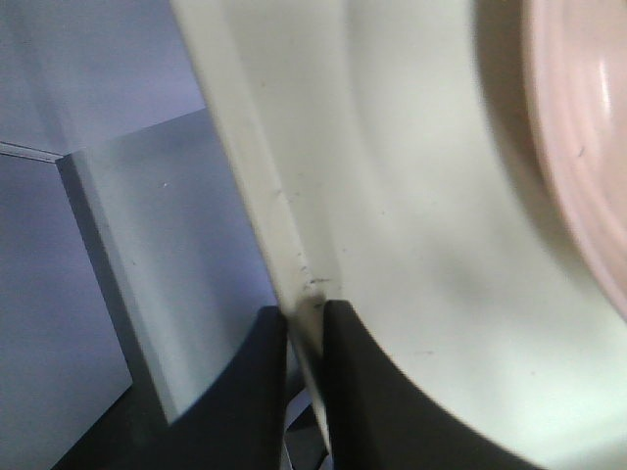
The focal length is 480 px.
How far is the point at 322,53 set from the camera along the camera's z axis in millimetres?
121

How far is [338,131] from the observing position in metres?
0.128

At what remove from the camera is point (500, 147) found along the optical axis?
134mm

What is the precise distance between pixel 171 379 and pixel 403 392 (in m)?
1.108

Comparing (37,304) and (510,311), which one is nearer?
(510,311)

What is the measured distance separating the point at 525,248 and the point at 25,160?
890mm

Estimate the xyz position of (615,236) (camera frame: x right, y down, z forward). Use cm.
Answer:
(8.2, 0.6, 12.8)

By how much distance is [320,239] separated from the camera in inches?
5.15

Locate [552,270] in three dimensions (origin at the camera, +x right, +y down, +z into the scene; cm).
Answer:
(7.4, 1.7, 14.4)

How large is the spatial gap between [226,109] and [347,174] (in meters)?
0.036

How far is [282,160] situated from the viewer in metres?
0.127

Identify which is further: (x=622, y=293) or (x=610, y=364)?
(x=610, y=364)

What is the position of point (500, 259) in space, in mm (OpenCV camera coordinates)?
(58, 14, 142)

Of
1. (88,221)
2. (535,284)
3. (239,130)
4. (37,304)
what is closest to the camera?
(239,130)

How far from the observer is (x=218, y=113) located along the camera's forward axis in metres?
0.122

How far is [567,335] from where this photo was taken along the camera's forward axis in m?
0.151

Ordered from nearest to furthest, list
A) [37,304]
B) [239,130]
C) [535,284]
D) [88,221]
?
[239,130], [535,284], [37,304], [88,221]

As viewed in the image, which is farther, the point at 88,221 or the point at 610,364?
the point at 88,221

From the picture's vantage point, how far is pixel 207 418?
2.79 inches

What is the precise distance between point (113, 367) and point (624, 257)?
0.970m

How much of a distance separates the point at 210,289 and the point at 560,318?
96.2 cm

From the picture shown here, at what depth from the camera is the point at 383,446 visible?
6.4 centimetres

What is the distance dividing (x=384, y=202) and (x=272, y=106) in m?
0.040
